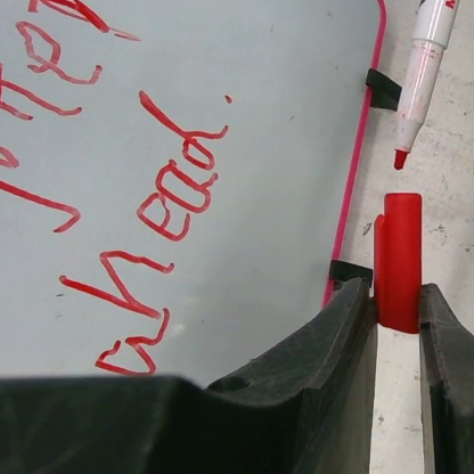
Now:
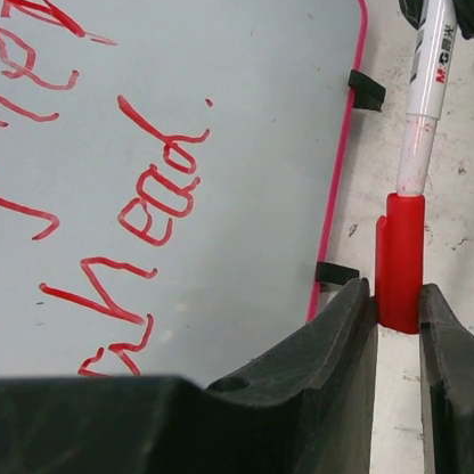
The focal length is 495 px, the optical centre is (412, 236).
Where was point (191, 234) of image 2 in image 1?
[208, 229]
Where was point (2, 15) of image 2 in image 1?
[30, 10]
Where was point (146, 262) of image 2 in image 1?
[163, 257]
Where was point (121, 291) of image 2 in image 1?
[138, 284]
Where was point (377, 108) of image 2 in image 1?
[393, 108]
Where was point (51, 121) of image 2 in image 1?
[74, 115]
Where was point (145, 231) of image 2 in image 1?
[163, 226]
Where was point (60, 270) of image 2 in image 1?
[80, 263]
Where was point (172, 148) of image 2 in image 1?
[191, 144]
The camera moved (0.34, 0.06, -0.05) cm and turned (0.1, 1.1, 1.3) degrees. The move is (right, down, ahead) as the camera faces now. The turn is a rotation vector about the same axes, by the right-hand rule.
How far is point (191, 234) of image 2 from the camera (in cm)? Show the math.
Same point in image 1: (208, 229)
Lens distortion: small
With the camera's turn undone = (208, 229) rotated by (-0.1, -1.1, -1.3) degrees = (197, 235)
Shift in x = 197 - 191 = 6 px, too small to triangulate
Estimated depth ≈ 25.4 cm
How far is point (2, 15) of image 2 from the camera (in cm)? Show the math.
Same point in image 1: (30, 10)
Lens distortion: too large to triangulate
Estimated depth ≈ 19.6 cm
